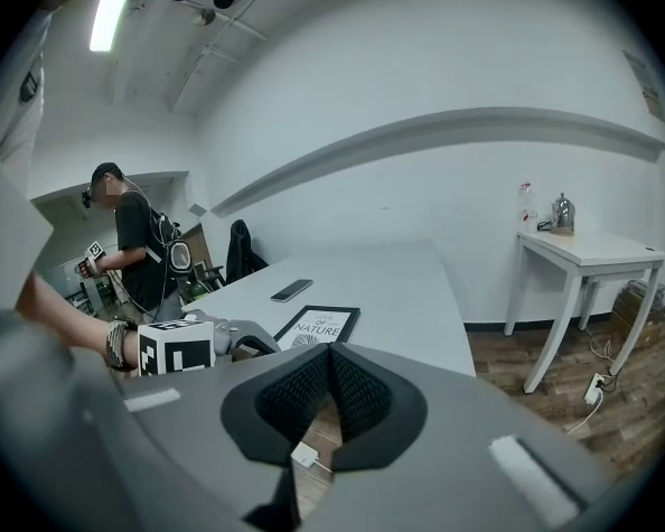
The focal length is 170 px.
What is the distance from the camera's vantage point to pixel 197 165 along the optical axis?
1.76 metres

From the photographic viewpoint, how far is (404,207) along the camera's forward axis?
3.312ft

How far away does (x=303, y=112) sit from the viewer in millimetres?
961

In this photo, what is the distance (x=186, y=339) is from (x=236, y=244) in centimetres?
160.5

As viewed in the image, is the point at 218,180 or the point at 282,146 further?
the point at 218,180

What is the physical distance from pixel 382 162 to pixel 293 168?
2.391 feet

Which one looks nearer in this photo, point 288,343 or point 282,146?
point 288,343

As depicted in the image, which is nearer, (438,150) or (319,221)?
(438,150)

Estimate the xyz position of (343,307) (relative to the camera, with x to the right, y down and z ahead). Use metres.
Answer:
(0.027, 0.105, 0.421)

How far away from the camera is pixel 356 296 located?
1.567ft

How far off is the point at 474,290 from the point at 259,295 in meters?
1.28

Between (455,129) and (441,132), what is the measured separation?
0.280ft

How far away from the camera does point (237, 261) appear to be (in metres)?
1.55

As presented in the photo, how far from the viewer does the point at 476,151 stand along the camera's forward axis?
0.68 m

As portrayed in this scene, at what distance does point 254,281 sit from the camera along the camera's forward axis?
2.558 feet

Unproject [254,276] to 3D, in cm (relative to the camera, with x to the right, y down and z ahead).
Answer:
(-42.9, 5.6, 88.8)

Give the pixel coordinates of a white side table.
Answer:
(586, 253)

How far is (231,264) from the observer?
5.204 feet
